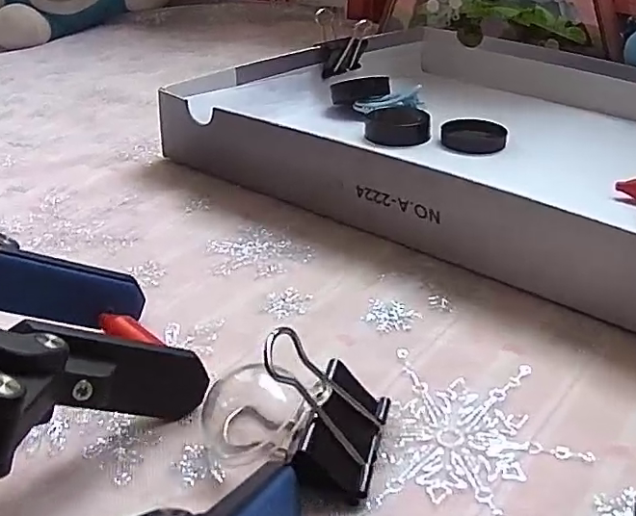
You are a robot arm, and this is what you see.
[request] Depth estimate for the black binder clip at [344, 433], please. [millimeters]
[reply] 169
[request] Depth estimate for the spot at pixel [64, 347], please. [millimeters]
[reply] 154
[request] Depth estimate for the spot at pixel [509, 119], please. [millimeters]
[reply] 403
